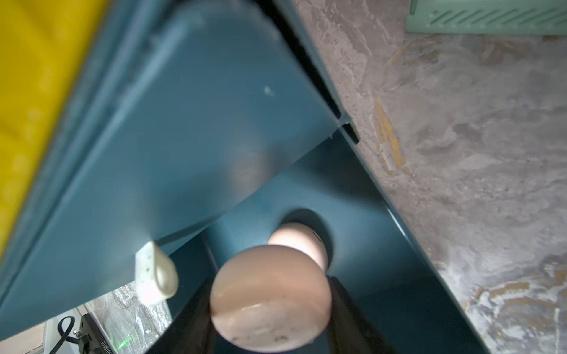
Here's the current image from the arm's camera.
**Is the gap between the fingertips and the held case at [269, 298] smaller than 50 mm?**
Yes

